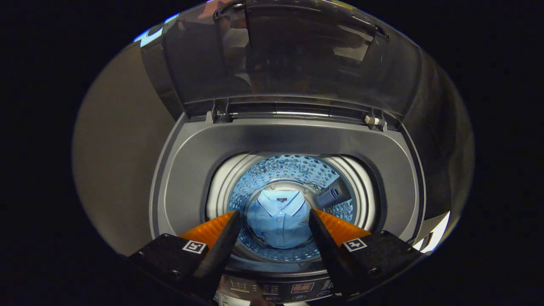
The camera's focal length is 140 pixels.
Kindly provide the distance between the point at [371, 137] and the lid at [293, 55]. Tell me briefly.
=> Around 151 millimeters, point to point.
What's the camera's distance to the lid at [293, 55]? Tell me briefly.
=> Looks like 101 millimeters.
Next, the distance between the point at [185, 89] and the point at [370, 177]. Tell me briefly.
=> ~308 millimeters
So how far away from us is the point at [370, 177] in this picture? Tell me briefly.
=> Estimated at 184 millimeters.
